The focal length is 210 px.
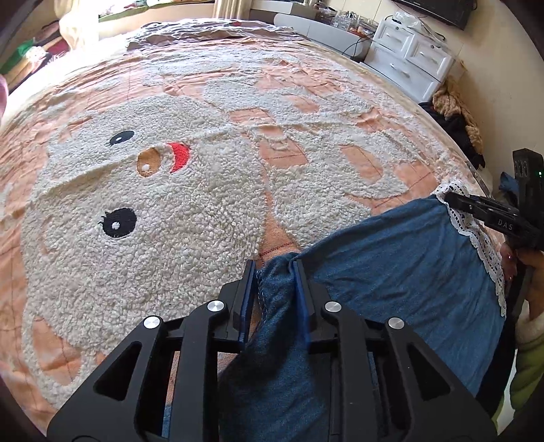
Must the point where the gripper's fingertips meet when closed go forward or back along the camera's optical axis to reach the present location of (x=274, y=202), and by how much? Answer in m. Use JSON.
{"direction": "forward", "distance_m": 0.025}

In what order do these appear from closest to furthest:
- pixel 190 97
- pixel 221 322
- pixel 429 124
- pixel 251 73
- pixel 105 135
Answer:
pixel 221 322 → pixel 105 135 → pixel 190 97 → pixel 251 73 → pixel 429 124

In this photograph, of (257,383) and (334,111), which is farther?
(334,111)

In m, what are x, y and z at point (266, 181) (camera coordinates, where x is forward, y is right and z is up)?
(0.166, -0.004, 0.028)

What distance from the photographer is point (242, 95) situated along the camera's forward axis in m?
0.246

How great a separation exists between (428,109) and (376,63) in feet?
1.627

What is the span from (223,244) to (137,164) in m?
0.111

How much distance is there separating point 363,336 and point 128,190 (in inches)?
6.95

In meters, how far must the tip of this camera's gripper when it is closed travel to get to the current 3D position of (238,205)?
0.051

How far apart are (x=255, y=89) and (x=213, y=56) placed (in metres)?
0.210

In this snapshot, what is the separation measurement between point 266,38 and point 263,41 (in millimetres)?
79

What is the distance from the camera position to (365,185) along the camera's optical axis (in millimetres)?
192

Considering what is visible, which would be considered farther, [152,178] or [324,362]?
[152,178]

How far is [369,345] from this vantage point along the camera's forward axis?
60 mm

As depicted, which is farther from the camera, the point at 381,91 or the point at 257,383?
the point at 381,91

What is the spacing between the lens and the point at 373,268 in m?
0.129

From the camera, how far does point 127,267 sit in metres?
0.108

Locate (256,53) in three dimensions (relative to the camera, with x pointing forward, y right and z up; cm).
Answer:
(38.5, -3.6, 38.6)

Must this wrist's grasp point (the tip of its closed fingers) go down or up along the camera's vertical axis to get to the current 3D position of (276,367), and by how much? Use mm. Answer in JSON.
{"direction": "down", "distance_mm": 43}

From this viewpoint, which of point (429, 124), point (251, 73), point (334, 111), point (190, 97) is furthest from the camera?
point (429, 124)

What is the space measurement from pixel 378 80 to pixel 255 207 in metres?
0.588

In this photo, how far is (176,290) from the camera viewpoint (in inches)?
4.28

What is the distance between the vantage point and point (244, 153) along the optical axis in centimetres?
17.7

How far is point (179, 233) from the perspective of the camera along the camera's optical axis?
12.8cm

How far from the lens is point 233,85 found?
260 mm

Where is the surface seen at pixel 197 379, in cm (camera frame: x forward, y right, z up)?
(4.0, -1.9, -4.2)

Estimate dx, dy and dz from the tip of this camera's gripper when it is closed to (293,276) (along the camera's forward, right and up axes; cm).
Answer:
(-2.0, 1.2, 0.2)
